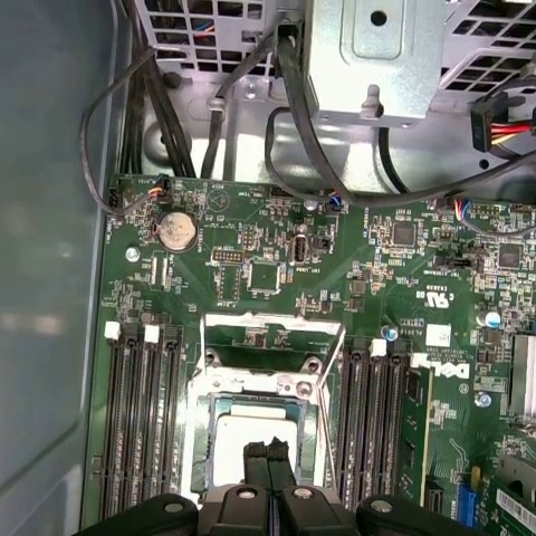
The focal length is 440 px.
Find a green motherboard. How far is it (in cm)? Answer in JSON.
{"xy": [392, 306], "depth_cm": 23.9}
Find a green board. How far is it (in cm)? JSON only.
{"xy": [377, 270], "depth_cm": 23.9}
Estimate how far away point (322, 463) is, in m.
0.236
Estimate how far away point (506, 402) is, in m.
0.236
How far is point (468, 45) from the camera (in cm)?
20.2
